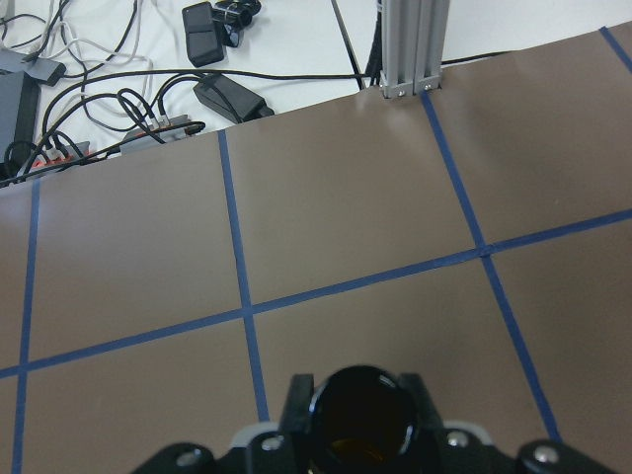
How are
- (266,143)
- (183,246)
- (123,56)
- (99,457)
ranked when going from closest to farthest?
(99,457), (183,246), (266,143), (123,56)

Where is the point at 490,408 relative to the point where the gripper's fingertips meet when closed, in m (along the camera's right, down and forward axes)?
(0.136, 0.091, 0.236)

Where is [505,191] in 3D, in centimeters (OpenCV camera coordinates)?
(19.4, -4.7, 48.1)

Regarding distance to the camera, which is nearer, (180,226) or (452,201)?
(452,201)

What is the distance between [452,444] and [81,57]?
868mm

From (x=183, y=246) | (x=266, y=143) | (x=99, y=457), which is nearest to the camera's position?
(x=99, y=457)

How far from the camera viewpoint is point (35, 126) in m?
0.72

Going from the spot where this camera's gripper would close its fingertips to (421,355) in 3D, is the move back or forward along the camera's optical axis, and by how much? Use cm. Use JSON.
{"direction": "forward", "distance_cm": 26.2}

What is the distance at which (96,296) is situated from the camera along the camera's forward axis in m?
0.49

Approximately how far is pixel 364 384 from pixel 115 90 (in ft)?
2.42

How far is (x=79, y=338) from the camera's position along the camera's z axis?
0.48m

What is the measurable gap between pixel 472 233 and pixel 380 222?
0.308 ft

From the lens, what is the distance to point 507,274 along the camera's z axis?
1.455ft

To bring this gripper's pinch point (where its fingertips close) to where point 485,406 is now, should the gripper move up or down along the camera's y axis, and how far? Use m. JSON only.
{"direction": "down", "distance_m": 0.090}

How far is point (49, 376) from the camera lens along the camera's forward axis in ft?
1.52

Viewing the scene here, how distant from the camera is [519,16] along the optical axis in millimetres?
667

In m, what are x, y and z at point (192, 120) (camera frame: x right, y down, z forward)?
(-0.190, -0.170, 0.675)

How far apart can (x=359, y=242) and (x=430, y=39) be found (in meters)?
0.22

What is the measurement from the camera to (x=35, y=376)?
1.527 ft

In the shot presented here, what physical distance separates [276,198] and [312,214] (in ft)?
0.15

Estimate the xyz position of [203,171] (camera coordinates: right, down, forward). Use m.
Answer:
(-0.139, -0.077, 0.544)

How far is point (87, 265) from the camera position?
512 millimetres

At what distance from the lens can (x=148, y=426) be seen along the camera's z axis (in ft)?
1.41

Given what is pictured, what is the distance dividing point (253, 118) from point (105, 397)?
39.4cm

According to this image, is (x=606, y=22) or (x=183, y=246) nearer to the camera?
(x=183, y=246)

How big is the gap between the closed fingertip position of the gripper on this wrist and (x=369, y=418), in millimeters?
28

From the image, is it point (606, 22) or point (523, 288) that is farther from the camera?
point (606, 22)
